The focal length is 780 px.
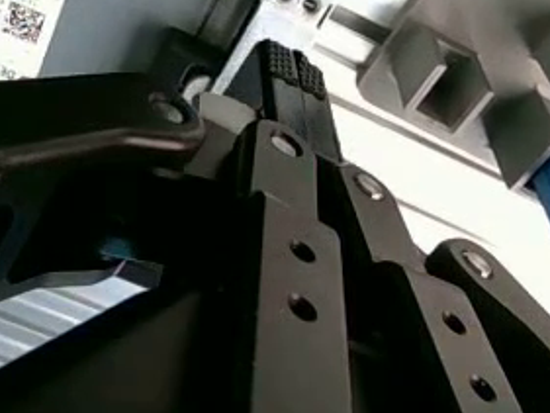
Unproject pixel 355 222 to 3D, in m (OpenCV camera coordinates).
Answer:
(0.012, 0.002, 0.118)

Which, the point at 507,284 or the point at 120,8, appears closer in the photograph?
the point at 507,284

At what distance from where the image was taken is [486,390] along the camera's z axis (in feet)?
0.29

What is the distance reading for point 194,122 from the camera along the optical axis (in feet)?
0.38

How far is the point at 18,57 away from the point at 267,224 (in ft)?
0.46

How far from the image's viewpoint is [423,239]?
456 mm

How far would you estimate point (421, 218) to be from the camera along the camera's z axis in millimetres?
448

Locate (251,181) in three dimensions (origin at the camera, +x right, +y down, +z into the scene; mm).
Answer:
(-3, -4, 110)

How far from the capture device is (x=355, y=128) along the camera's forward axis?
41.1 cm

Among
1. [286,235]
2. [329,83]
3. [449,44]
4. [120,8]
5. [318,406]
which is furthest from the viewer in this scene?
[329,83]

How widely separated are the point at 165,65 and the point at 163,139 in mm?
98

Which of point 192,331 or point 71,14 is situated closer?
point 192,331

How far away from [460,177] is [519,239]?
0.06 m

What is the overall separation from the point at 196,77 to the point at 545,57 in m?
0.23

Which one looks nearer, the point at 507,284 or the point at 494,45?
the point at 507,284

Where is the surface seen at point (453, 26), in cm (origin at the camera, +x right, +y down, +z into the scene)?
(8.5, -8.6, 37.0)

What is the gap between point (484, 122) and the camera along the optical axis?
0.40 m

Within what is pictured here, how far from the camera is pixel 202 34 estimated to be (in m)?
0.20

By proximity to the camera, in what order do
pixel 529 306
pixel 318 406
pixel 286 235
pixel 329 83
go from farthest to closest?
pixel 329 83
pixel 529 306
pixel 286 235
pixel 318 406

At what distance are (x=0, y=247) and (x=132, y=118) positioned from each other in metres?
0.03

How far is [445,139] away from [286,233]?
327 millimetres

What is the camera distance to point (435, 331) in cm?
9.4

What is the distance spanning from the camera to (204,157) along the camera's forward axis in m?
0.12
